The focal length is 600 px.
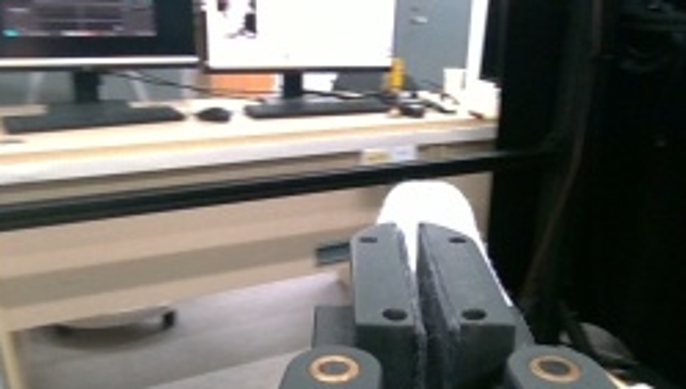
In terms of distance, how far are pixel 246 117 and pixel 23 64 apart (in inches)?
23.21

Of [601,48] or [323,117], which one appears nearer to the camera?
[601,48]

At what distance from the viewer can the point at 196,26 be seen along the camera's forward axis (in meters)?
1.759

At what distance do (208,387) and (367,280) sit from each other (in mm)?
1714

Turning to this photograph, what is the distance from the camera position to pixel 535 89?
5.011 ft

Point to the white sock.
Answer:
(433, 213)

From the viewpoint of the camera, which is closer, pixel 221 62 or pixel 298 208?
pixel 298 208

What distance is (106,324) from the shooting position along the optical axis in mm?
1876

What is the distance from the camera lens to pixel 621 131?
5.114 ft

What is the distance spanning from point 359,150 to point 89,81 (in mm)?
810

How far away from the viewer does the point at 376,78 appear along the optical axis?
2.172 m

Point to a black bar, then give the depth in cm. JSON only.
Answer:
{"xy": [133, 202], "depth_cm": 107.8}

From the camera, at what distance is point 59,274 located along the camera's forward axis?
138.0 cm

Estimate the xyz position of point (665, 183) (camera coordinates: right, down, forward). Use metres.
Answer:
(0.814, -0.027, 1.507)

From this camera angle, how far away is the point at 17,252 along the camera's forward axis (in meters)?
1.325

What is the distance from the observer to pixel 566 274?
1.604 meters

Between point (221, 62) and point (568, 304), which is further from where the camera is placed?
point (221, 62)

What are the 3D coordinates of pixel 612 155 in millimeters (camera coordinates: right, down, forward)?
(708, -99, 1572)

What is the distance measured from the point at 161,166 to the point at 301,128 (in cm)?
42.1
